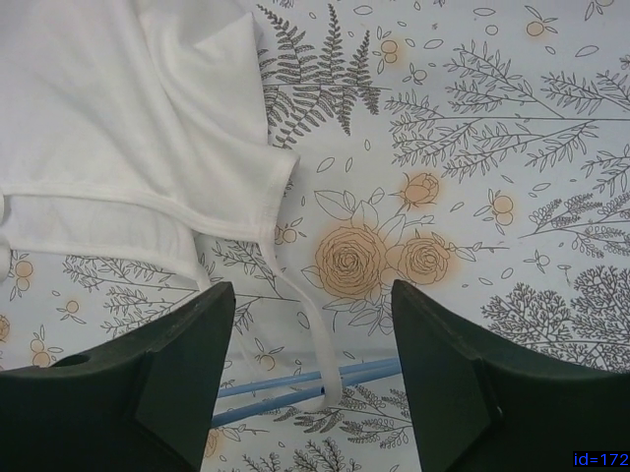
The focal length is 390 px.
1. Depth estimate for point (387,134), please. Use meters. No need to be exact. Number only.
0.22
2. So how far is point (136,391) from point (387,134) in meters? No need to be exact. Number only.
0.19
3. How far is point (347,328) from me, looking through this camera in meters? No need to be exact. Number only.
0.22
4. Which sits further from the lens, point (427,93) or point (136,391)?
point (427,93)
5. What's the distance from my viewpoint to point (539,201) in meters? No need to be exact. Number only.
0.21
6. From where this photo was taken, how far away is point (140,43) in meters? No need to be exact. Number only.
0.24
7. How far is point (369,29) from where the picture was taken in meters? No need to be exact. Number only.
0.22
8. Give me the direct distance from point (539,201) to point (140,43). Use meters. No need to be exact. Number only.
0.25
